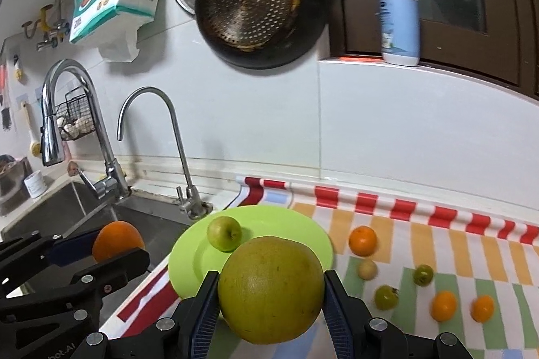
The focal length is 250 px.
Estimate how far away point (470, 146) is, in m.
0.289
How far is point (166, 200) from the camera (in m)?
0.535
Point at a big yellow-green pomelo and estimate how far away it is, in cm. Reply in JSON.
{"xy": [271, 282], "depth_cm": 9.2}
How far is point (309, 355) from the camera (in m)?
0.218
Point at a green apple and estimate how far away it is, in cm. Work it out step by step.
Pixel: (223, 231)
Edges: (224, 215), (224, 251)
Size in pixels = 251 - 215 = 36 px
True size ≈ 4.9 cm
Depth = focal length · true size / size in pixels = 250 · 4.9 / 36 = 34.0 cm
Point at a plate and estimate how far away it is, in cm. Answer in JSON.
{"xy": [191, 258], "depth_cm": 33.0}
